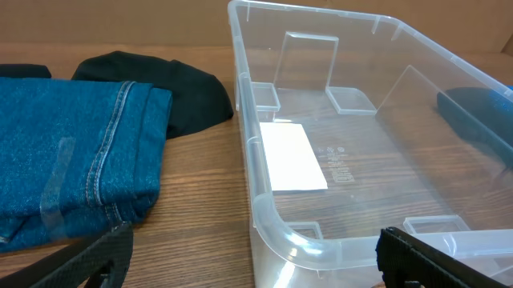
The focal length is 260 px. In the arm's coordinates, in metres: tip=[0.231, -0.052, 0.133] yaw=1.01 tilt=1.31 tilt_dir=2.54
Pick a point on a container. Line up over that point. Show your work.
Container: at (373, 116)
Going straight down, the gripper lands: below the picture
Error right in the picture ≈ 0.215 m
Error up in the picture ≈ 0.313 m
Picture right, in the arm's axes = (cos(yaw), sin(yaw)) = (cos(1.01), sin(1.01)) = (0.532, 0.847)
Picture up, in the arm's axes = (-sin(yaw), cos(yaw)) = (-0.847, 0.532)
Move = error right · picture right + error up · picture up = 0.215 · (0.532, 0.847) + 0.313 · (-0.847, 0.532) = (-0.151, 0.349) m
New position = tip + move = (0.231, -0.052) + (-0.151, 0.349) = (0.080, 0.297) m
Distance to move = √((-0.151)² + 0.349²) = 0.380 m
Already lined up (within 0.02 m)? 0.380 ≥ 0.02, so no
